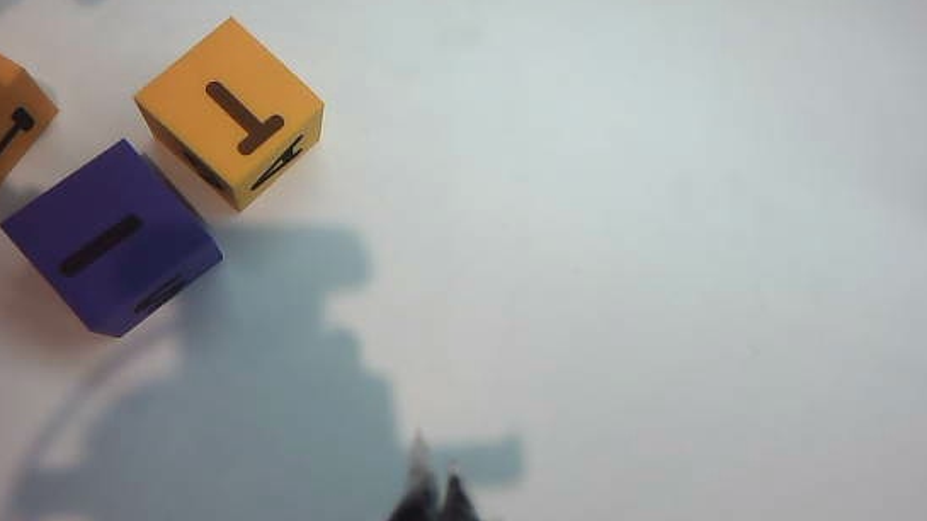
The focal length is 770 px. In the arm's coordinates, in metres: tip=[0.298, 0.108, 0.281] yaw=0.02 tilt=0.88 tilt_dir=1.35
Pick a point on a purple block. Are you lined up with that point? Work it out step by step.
Purple block: pixel (114, 239)
Spot straight below the gripper: (332, 446)
Gap right in the picture ~ -0.086 m
Gap up in the picture ~ 0.072 m
Picture right, in the arm's axes = (cos(yaw), sin(yaw)) = (cos(0.02), sin(0.02)) = (1.000, 0.020)
Picture up, in the arm's axes = (-sin(yaw), cos(yaw)) = (-0.020, 1.000)
Move = gap right * picture right + gap up * picture up = -0.086 * (1.000, 0.020) + 0.072 * (-0.020, 1.000) = (-0.087, 0.070) m
Target = tip + move = (0.298, 0.108) + (-0.087, 0.070) = (0.211, 0.178) m
Length of the move = sqrt((-0.087)**2 + 0.070**2) = 0.112 m
Lined up (within 0.02 m)? 0.112 >= 0.02, so no
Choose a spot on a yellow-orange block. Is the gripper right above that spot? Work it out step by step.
Yellow-orange block: pixel (9, 111)
Spot straight below the gripper: (332, 446)
Gap right in the picture ~ -0.133 m
Gap up in the picture ~ 0.121 m
Picture right, in the arm's axes = (cos(yaw), sin(yaw)) = (cos(0.02), sin(0.02)) = (1.000, 0.020)
Picture up, in the arm's axes = (-sin(yaw), cos(yaw)) = (-0.020, 1.000)
Move = gap right * picture right + gap up * picture up = -0.133 * (1.000, 0.020) + 0.121 * (-0.020, 1.000) = (-0.135, 0.118) m
Target = tip + move = (0.298, 0.108) + (-0.135, 0.118) = (0.163, 0.226) m
Length of the move = sqrt((-0.135)**2 + 0.118**2) = 0.179 m
Lined up (within 0.02 m)? 0.179 >= 0.02, so no
